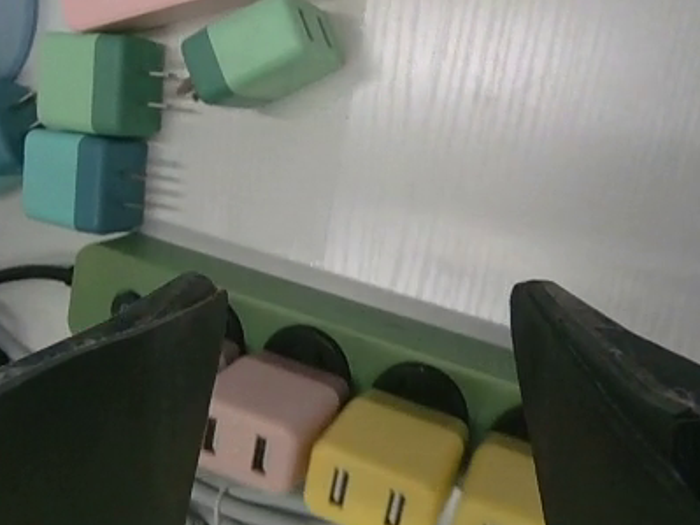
> Find the depth of the point at x=472, y=46.
It's roughly 10 in from the lens.
> Find the depth of the point at x=6, y=157.
It's roughly 12 in from the lens.
> Find the depth of the point at x=564, y=2.
It's roughly 9 in from the lens.
> Find the depth of the point at x=248, y=30.
It's roughly 9 in from the lens.
